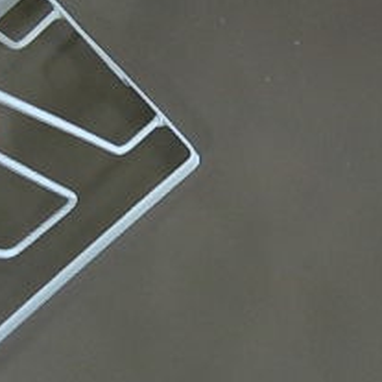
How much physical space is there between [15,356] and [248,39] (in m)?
0.190

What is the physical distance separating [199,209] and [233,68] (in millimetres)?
71

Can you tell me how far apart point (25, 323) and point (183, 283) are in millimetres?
79

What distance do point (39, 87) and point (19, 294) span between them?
10.3 centimetres

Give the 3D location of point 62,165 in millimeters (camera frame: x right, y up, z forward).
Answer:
(-63, 13, 429)

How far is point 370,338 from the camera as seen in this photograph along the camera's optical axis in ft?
1.276

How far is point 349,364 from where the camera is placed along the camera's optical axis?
15.30 inches

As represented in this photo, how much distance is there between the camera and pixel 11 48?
444mm

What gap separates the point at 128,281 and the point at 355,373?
0.115m

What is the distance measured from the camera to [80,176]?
0.427 metres

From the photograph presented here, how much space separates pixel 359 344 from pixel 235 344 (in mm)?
57

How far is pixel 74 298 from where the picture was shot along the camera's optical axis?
16.42 inches

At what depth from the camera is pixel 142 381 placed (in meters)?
0.404

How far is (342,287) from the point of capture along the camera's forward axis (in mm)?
395

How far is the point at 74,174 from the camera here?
0.427 metres

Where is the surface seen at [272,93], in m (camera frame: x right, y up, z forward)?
(0.040, 0.048, 0.418)

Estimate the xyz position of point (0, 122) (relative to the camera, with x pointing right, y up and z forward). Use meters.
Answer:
(-0.094, 0.034, 0.439)

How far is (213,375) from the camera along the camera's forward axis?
15.70 inches
